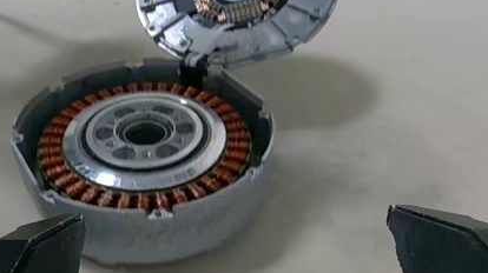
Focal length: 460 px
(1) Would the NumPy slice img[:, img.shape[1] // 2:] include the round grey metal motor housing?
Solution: no
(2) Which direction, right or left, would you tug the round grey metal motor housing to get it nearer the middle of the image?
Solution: right
